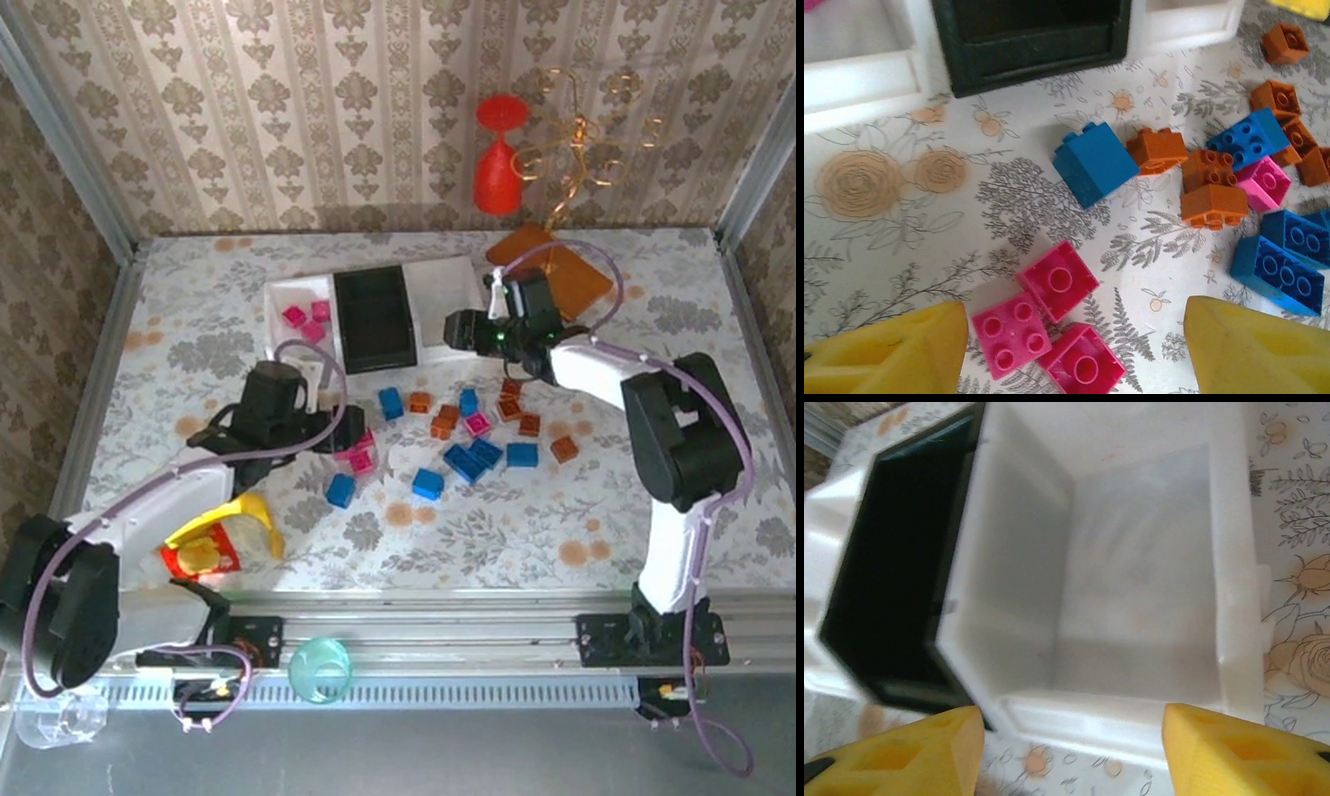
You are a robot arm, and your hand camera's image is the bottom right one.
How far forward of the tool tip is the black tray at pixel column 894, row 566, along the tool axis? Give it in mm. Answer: Approx. 157 millimeters
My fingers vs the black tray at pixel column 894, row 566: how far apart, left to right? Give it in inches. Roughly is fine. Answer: 5 inches left
